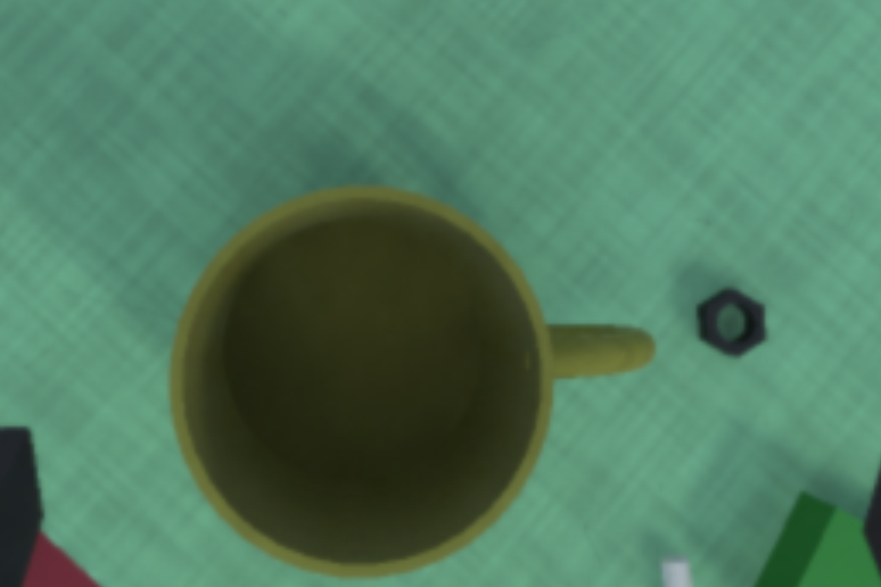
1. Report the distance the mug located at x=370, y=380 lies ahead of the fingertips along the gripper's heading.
0.187 meters
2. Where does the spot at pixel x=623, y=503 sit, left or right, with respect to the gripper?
right
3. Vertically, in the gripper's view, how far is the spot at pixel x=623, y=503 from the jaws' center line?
0.173 meters down
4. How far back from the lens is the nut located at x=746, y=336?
0.371 meters
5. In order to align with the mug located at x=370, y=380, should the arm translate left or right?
left
